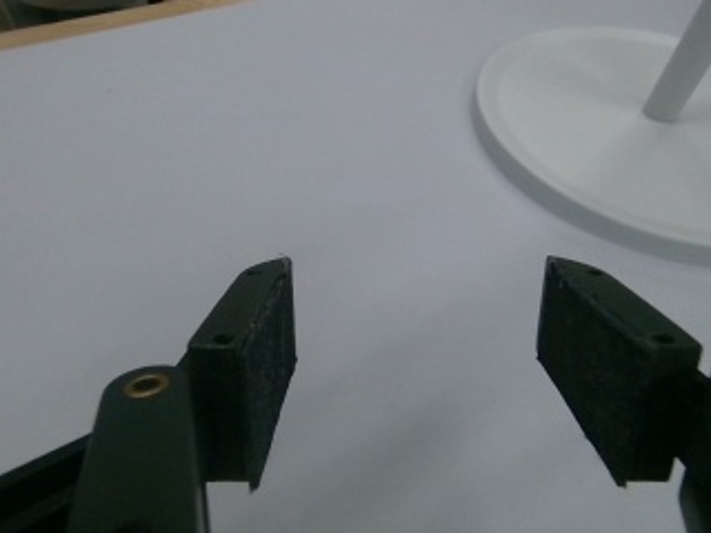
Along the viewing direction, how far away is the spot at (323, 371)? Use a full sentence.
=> From the viewpoint of this photo, the spot at (323, 371) is 6.8 inches away.
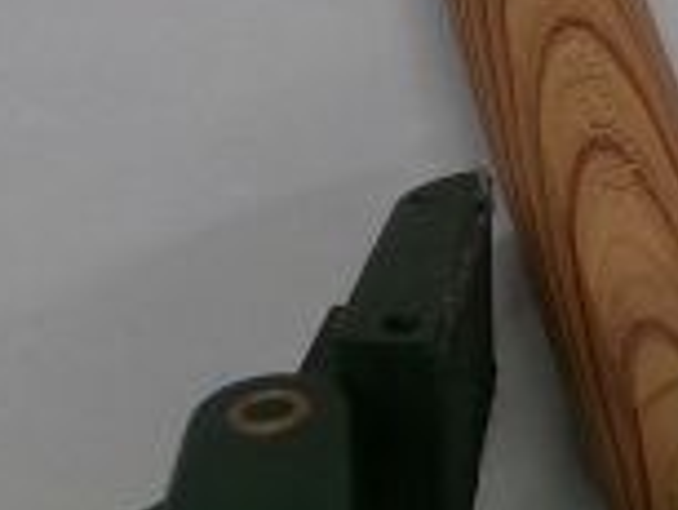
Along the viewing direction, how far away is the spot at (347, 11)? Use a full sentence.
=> From the viewpoint of this photo, the spot at (347, 11) is 5.0 inches away.
